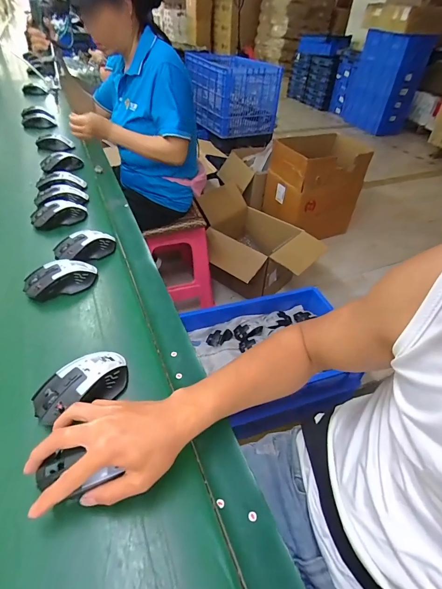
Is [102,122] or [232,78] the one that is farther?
[232,78]

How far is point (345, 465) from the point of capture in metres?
0.42

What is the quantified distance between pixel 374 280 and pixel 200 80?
1.70 m

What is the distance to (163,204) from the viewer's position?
1149mm

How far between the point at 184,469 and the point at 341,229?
77.41 inches

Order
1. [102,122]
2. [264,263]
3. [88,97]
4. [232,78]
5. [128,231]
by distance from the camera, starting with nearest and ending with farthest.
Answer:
[128,231], [102,122], [88,97], [264,263], [232,78]

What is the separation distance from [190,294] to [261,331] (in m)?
0.41

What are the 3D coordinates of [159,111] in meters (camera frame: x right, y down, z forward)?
(-0.178, -0.534, 0.940)

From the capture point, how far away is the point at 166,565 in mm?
298

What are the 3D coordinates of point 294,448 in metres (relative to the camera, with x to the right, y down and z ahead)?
(0.118, 0.246, 0.516)

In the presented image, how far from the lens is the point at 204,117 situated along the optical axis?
2209 mm

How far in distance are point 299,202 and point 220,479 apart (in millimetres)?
1698

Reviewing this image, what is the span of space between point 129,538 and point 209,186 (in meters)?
1.93

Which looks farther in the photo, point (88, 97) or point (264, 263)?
point (264, 263)

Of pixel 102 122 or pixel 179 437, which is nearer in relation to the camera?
pixel 179 437

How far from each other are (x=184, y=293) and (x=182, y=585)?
3.879ft

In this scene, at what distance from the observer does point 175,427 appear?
0.33m

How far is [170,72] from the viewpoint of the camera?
0.91 m

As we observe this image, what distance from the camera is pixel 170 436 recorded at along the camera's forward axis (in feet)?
1.06

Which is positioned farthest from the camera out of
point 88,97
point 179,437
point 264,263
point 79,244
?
point 264,263

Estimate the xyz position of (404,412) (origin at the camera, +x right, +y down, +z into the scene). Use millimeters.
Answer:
(159, 103, 280)

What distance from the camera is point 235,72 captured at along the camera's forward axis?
2.03 meters

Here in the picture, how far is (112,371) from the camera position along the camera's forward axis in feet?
1.37
